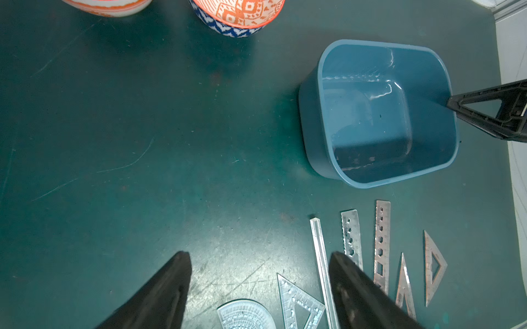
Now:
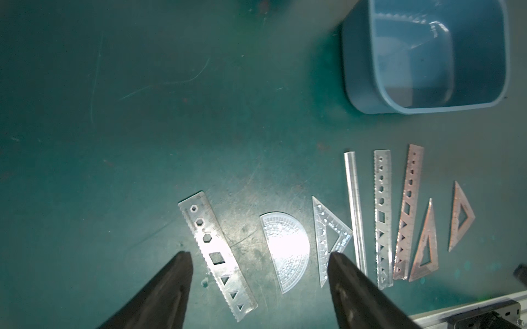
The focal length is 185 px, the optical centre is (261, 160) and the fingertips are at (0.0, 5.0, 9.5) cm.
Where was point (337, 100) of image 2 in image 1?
[299, 165]
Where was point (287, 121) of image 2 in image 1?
[245, 194]
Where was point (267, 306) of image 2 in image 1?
out of view
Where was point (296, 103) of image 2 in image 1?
[255, 174]
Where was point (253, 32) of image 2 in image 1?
[204, 105]
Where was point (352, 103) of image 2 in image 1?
[314, 168]
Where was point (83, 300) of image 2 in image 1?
out of view
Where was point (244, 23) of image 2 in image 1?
[195, 96]
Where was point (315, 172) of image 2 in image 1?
[279, 246]
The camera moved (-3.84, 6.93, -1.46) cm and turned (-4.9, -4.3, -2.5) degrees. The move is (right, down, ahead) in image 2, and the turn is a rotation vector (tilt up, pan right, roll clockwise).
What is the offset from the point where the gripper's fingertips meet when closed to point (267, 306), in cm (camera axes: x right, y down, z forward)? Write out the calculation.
In image 1: out of view, so can't triangulate
Depth by eye ≈ 24.4 cm
Right of the camera ≈ 0.8 cm
Down from the camera ≈ 18.2 cm
Offset = (right, down, depth) - fingertips = (0.8, 18.2, 24.4) - (0.0, 5.0, 9.5) = (0.8, 13.2, 14.9) cm
Between the fingers? no
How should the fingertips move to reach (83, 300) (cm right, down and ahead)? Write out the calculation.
In image 1: out of view, so can't triangulate
Depth by eye ≈ 19.3 cm
Right of the camera ≈ -18.6 cm
Down from the camera ≈ 13.8 cm
Offset = (right, down, depth) - fingertips = (-18.6, 13.8, 19.3) - (0.0, 5.0, 9.5) = (-18.6, 8.8, 9.8) cm
Between the fingers? no
